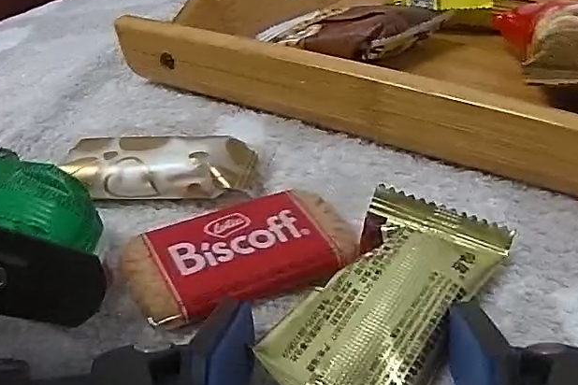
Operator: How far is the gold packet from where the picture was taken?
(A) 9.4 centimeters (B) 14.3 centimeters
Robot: B
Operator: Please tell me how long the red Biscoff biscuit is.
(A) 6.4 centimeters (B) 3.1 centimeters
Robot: A
